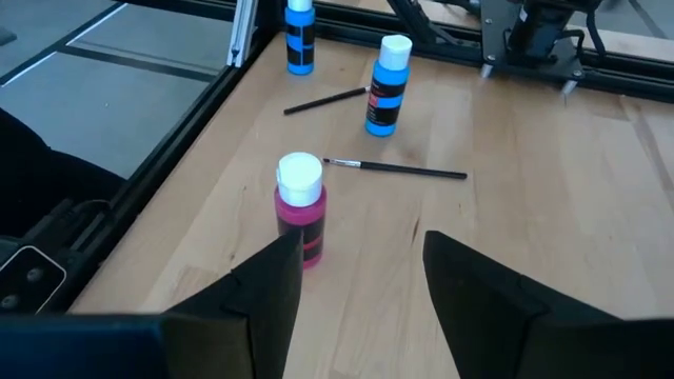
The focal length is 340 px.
- Sorting items by how far they are from the camera, farthest first, does the dark handle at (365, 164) come after the pink bottle at (300, 194)?
a. no b. yes
- a
- If the items were listed from top to bottom as they appear in the image, would the dark handle come after the blue paint bottle at (392, 67)?
a. no b. yes
- b
- Does a band rising from the image's bottom edge touch the blue paint bottle at (392, 67) before it touches the dark handle?
a. yes b. no
- b
